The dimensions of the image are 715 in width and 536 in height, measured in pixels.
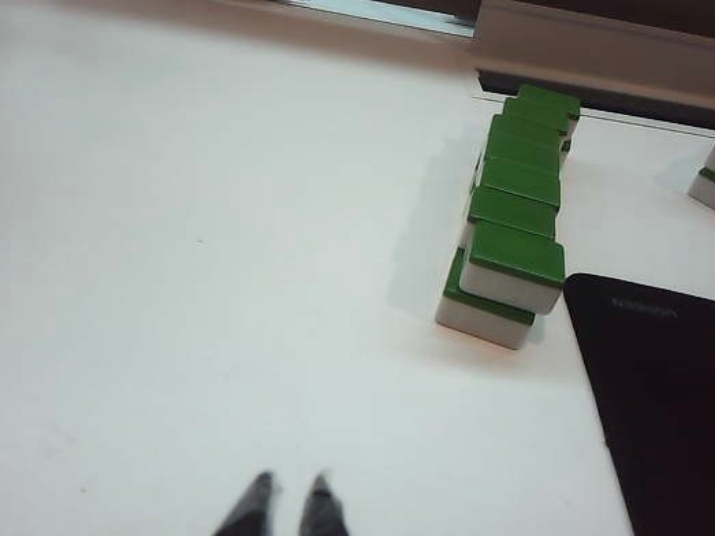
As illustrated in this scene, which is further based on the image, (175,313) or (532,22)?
(532,22)

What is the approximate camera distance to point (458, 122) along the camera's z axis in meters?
0.493

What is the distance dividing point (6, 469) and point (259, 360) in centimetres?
9.9

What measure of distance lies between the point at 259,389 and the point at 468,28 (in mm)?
553

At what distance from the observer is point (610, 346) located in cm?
31.2

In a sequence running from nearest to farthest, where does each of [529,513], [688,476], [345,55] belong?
[529,513]
[688,476]
[345,55]

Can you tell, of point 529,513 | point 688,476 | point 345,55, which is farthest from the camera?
point 345,55

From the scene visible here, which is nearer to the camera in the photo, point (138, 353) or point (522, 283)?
point (138, 353)

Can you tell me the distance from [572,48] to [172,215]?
0.463 metres

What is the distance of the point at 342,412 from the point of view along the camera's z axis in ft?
0.838

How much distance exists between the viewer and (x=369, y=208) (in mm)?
375

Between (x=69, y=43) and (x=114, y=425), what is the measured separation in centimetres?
35.9

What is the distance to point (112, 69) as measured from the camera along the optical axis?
1.486ft

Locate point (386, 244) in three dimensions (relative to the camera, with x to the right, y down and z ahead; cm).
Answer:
(1.6, -1.4, 35.0)

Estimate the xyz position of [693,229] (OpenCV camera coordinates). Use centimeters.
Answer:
(23.0, -2.7, 42.8)

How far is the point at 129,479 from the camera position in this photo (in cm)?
21.7

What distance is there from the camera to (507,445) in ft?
0.849

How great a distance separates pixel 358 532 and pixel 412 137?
307mm

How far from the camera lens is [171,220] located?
331 millimetres

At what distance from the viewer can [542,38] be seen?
61.1cm

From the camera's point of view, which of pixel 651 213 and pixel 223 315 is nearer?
pixel 223 315

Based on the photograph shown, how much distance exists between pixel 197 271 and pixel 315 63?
291 millimetres

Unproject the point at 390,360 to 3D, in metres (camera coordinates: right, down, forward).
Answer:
(0.015, 0.042, 0.282)
